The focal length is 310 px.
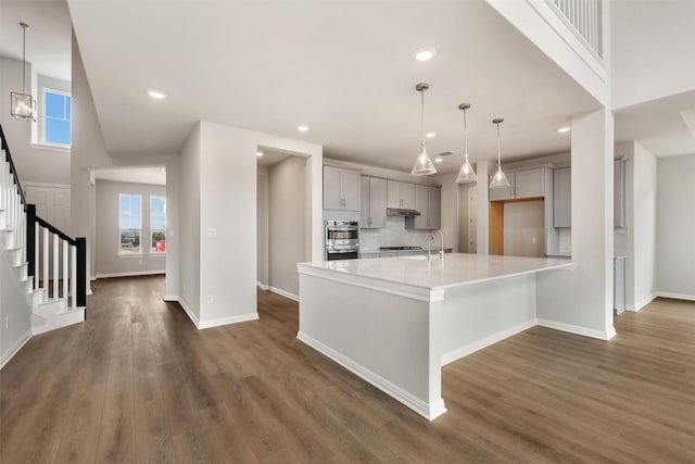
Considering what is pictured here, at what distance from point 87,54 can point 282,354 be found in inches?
118

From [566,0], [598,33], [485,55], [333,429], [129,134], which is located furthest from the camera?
[129,134]

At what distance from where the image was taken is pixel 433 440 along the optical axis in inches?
71.8

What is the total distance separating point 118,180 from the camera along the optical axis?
8359mm

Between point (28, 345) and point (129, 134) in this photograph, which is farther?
point (129, 134)

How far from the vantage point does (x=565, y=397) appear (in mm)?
2295

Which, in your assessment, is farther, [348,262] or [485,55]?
[348,262]

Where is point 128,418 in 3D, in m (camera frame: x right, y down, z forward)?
(-1.43, 1.22, 2.05)

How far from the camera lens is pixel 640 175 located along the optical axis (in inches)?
198

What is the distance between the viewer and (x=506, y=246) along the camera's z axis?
21.4 ft

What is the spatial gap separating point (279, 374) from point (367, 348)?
0.79 m

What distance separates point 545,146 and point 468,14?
411 cm

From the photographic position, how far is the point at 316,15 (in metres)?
1.98

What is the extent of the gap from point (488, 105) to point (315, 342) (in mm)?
3149

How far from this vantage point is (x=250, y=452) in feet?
5.71

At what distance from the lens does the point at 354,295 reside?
107 inches

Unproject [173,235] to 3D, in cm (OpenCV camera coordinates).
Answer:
(-313, 6, 564)

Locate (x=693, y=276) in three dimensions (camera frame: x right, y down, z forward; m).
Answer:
(6.01, 0.77, 5.45)

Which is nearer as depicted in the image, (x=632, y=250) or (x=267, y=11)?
(x=267, y=11)

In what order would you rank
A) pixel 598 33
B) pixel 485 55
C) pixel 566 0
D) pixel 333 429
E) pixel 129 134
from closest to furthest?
pixel 333 429 < pixel 485 55 < pixel 566 0 < pixel 598 33 < pixel 129 134

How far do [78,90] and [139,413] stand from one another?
697 centimetres

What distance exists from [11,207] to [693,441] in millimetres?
6010

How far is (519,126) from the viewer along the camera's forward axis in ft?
13.6
